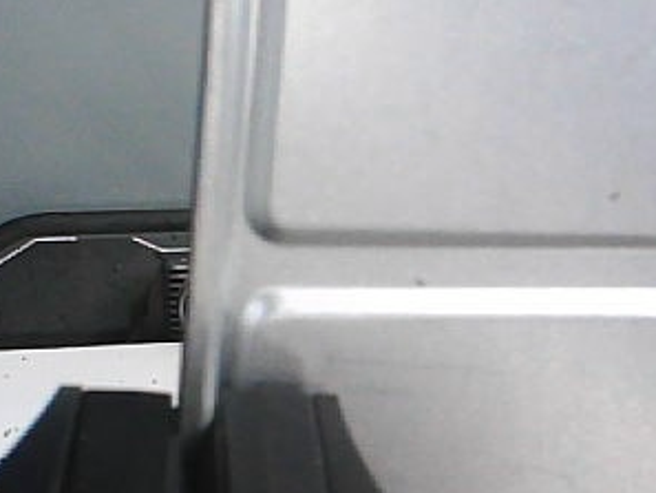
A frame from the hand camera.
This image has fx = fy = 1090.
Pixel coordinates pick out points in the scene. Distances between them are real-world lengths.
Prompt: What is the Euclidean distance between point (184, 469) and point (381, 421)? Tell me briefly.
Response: 46 mm or so.

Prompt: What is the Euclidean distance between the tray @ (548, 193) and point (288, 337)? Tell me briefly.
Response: 41 mm or so.

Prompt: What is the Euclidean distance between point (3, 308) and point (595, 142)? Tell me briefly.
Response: 873 mm or so.

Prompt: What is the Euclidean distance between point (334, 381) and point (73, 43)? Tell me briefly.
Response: 848 mm or so.

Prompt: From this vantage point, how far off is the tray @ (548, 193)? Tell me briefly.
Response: I'd estimate 153 mm.

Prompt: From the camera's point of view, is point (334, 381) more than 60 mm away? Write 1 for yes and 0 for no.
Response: 1

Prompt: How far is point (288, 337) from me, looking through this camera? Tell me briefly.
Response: It's about 143 mm away.

